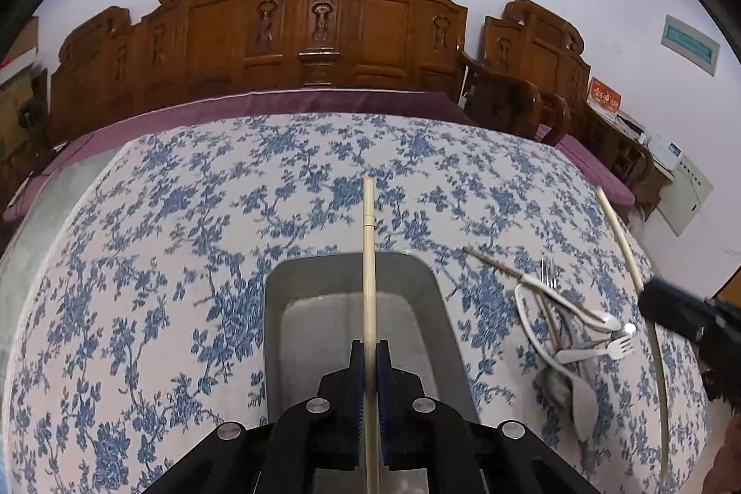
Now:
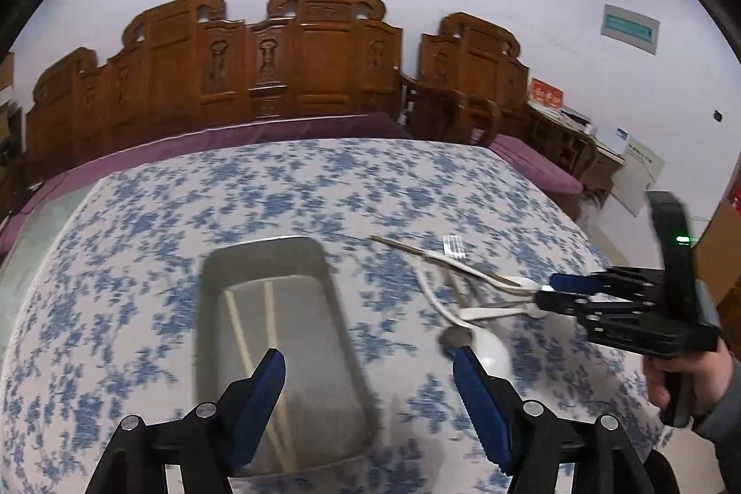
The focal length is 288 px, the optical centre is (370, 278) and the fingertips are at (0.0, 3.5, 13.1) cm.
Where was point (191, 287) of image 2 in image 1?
[240, 296]
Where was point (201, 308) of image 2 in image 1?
[264, 328]
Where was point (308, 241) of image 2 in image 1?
[410, 258]
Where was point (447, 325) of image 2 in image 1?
[542, 366]
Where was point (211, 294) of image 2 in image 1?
[276, 310]
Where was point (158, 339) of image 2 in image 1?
[200, 368]
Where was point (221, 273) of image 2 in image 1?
[291, 283]
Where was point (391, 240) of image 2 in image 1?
[485, 256]
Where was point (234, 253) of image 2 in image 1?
[313, 263]
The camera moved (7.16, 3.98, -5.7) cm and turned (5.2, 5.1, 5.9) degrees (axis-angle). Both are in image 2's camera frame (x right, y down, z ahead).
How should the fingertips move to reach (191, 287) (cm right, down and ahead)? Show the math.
Match in image 1: (240, 296)
Lens distortion: significant, but it mostly cancels in the depth
Without the rotation = (240, 296) rotated by (-5.2, -5.1, -5.9) degrees = (210, 339)
Shift in y = 339 − 287 = 52 px
Pixels from centre = 339 − 278 = 61 px
Depth = (focal length × move down − pixels from centre × move ahead) / shift = (288 × 3.98 − 61 × (-5.7)) / 52 = (1146.24 − (-347.7)) / 52 = 1493.94 / 52 = 28.7 cm
Right of the camera ≈ -20.7 cm
Down from the camera ≈ 1.1 cm
From the fingertips = (right, down, depth) − fingertips = (-20.7, 1.1, 28.7) − (0.0, 3.5, 13.1) = (-20.7, -2.4, 15.6) cm
Between the fingers? no
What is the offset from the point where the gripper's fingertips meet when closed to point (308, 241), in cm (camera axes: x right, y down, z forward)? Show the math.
Match in image 1: (410, 258)
Lens distortion: small
Without the rotation = (410, 258) rotated by (-5.2, -5.1, -5.9) degrees = (383, 282)
Shift in x = 383 − 308 = 75 px
Pixels from centre = 383 − 370 = 13 px
Depth = (focal length × move right − pixels from centre × move ahead) / shift = (288 × 7.16 − 13 × (-5.7)) / 75 = (2062.08 − (-74.1)) / 75 = 2136.18 / 75 = 28.5 cm
Right of the camera = (x − centre x) × depth / focal length = (308 − 370) × 28.5 / 288 = -6.1 cm
Down from the camera = (y − centre y) × depth / focal length = (241 − 278) × 28.5 / 288 = -3.7 cm
From the fingertips = (right, down, depth) − fingertips = (-6.1, -3.7, 28.5) − (0.0, 3.5, 13.1) = (-6.1, -7.2, 15.4) cm
Between the fingers? no
